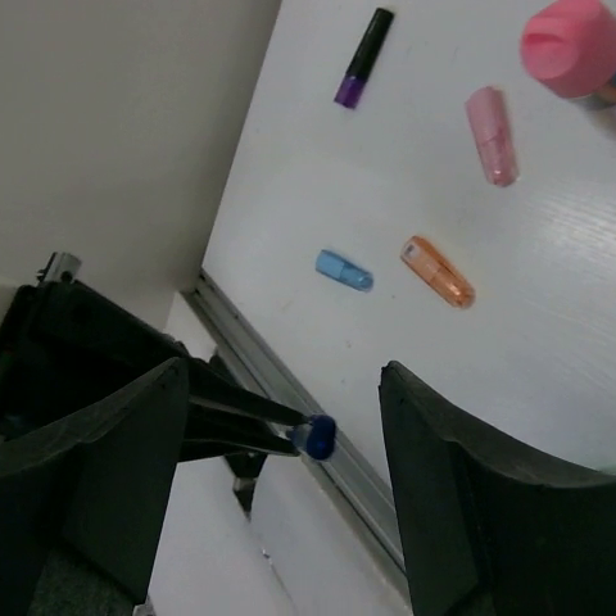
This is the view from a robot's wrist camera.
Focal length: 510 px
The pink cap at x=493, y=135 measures 2.8 cm across.
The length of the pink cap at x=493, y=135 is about 8.7 cm.
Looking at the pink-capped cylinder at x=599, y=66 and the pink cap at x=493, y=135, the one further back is the pink cap.
